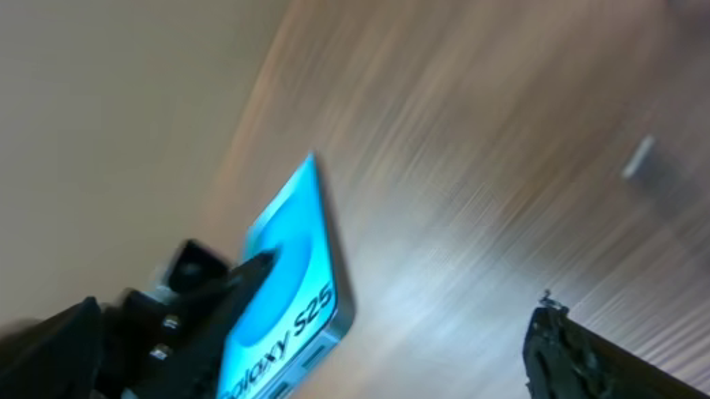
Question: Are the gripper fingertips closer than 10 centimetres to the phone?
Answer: Yes.

